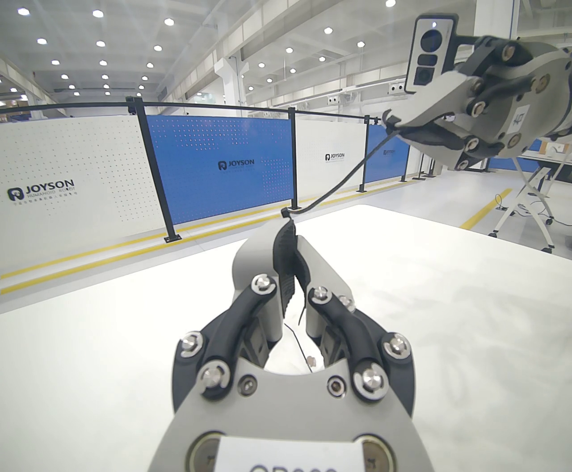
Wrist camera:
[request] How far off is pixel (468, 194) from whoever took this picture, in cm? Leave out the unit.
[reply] 303.3
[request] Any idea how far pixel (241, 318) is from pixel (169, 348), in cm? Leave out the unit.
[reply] 23.8
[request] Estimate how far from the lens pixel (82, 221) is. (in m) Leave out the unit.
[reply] 1.556
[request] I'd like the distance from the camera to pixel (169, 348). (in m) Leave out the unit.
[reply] 0.250
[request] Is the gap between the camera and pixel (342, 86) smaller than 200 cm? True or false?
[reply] False
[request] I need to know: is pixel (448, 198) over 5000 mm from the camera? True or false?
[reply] False
